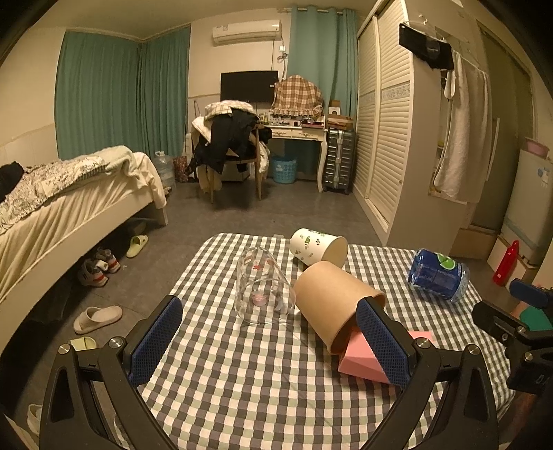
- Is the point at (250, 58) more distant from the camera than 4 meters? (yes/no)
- No.
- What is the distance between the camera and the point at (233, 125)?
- Around 1.38 meters.
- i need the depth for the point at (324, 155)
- Around 2.11 meters.
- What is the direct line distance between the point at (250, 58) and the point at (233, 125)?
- Around 1.60 meters.
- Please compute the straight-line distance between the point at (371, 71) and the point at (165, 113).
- Around 2.86 meters.
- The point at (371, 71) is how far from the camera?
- Around 1.43 meters.
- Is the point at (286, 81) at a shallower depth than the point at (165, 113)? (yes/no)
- Yes.
